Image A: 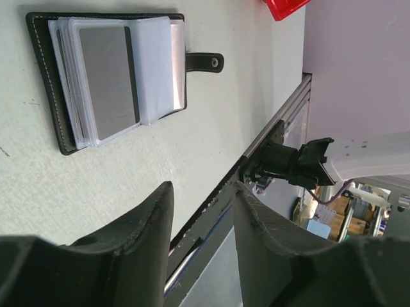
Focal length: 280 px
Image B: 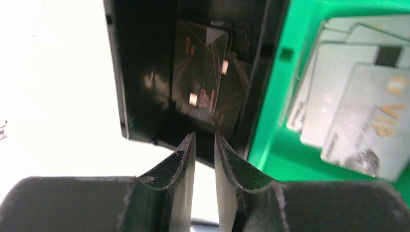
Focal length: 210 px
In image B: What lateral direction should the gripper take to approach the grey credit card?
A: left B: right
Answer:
B
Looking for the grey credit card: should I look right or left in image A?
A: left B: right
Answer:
A
